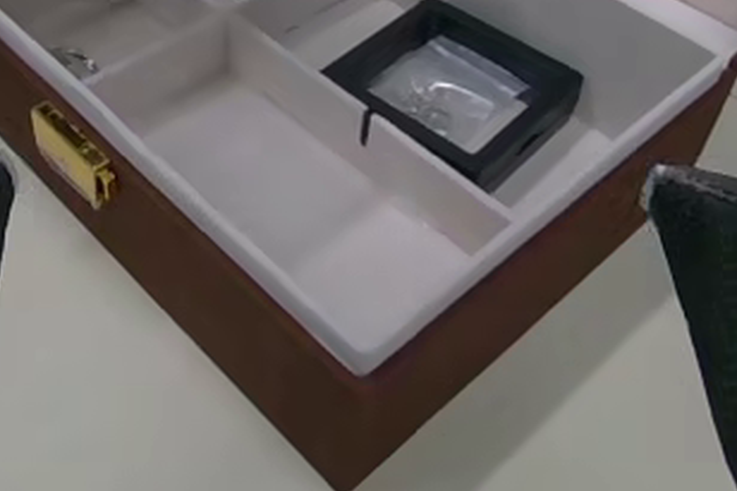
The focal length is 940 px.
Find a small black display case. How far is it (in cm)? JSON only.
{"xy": [463, 87], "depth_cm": 33.4}
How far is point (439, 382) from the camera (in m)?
0.243
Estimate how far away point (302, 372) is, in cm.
22.7
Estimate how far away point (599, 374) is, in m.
0.270
